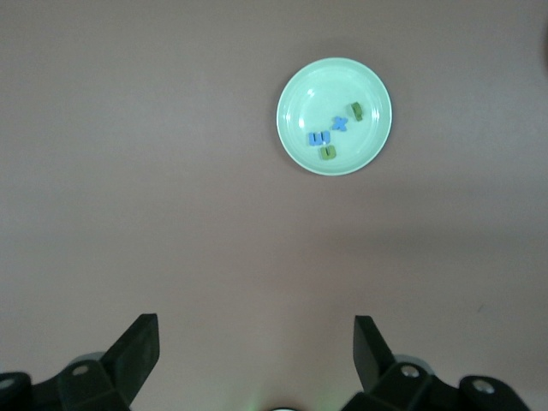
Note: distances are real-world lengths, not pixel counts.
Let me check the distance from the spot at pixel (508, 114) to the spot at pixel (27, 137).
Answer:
905 millimeters
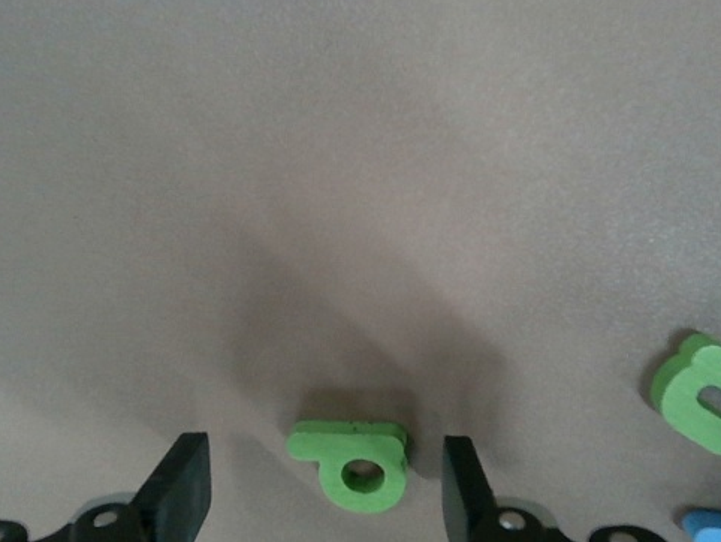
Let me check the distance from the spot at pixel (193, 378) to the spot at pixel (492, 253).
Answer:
90 millimeters
